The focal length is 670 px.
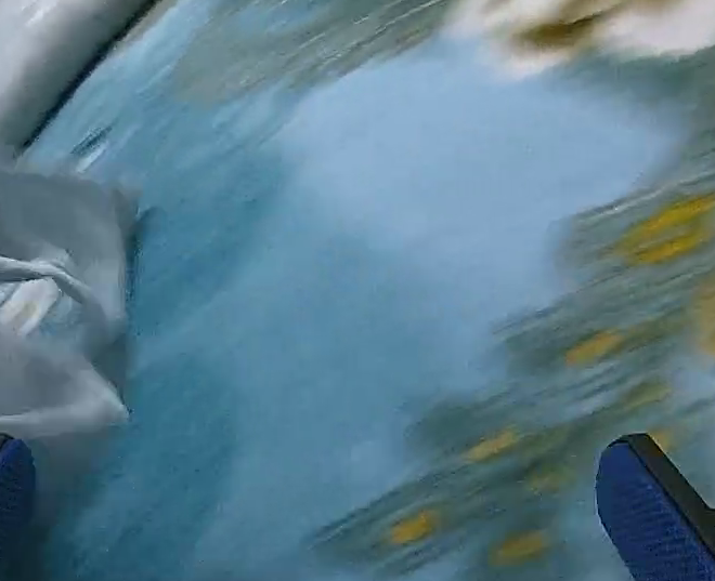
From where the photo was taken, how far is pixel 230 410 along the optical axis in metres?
0.199

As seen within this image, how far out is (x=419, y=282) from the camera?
0.608 feet

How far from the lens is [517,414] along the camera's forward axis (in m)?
0.147

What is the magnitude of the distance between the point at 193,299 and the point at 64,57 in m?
0.390

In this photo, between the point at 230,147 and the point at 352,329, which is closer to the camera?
the point at 352,329

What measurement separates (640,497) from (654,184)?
0.305 ft

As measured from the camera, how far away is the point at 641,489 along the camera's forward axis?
9.3 centimetres

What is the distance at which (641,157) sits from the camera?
0.164 meters

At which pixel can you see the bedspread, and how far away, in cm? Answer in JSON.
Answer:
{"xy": [372, 206], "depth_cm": 21.5}

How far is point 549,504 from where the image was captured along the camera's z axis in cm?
13.1

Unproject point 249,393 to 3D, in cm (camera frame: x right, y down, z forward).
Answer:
(-3.2, 3.1, 19.9)

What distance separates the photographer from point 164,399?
0.734 ft

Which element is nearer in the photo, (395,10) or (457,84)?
(457,84)

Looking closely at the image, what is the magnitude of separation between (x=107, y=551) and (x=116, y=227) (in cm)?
15.5

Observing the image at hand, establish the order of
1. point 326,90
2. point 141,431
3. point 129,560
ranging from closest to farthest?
point 129,560
point 141,431
point 326,90

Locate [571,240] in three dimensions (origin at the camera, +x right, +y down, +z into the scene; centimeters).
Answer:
(5.5, -1.2, 16.4)

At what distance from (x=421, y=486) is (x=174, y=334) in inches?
5.03

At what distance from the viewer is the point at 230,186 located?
283mm
